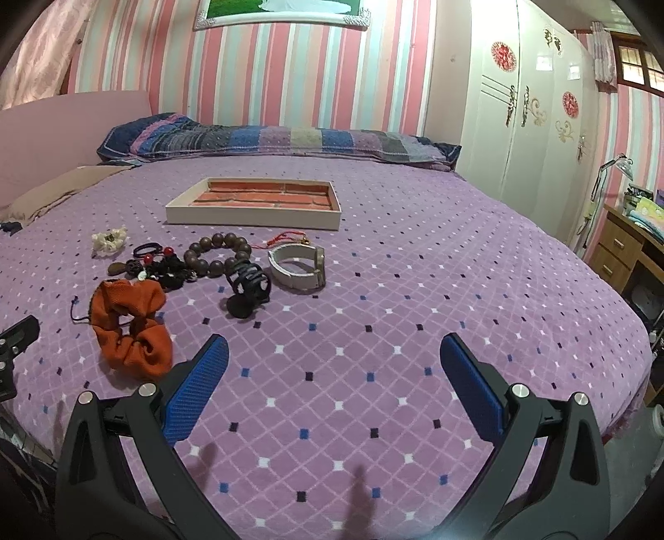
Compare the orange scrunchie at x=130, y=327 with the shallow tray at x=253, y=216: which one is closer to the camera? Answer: The orange scrunchie.
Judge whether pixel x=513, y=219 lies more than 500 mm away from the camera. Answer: Yes
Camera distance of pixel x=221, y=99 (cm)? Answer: About 152.3 cm from the camera.
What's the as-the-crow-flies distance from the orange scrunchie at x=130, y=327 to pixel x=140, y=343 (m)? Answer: Roughly 0.030 m.
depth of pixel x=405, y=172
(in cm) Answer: It's about 108.3 cm away.
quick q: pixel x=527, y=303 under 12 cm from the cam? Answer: No
